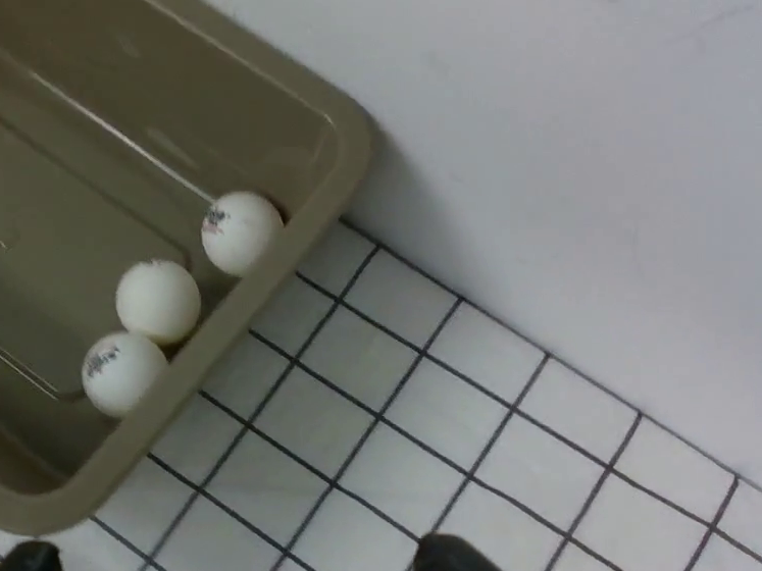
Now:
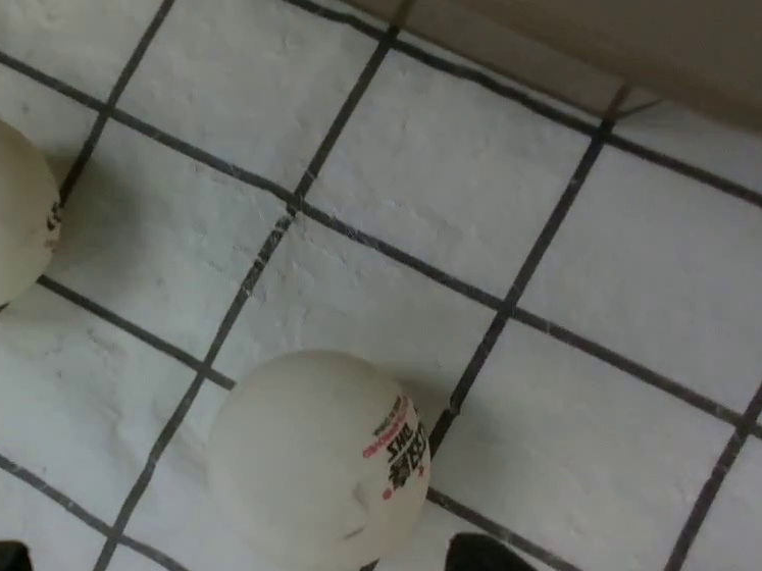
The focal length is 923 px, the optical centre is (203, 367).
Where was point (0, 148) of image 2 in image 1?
out of view
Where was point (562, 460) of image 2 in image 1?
out of view
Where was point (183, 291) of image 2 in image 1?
out of view
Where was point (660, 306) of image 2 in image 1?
out of view
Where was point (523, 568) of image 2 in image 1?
on the gripper
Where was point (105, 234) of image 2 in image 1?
out of view
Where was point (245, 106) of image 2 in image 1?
out of view
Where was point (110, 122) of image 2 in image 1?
out of view
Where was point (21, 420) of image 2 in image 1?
out of view
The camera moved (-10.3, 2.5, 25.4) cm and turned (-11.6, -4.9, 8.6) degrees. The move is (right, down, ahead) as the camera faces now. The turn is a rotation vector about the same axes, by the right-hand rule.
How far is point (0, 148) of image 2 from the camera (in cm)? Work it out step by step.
Same point in image 1: out of view, so can't triangulate
Depth by eye: about 17.6 cm
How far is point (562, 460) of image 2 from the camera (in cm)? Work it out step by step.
Same point in image 1: out of view, so can't triangulate
Depth by eye: about 17.9 cm
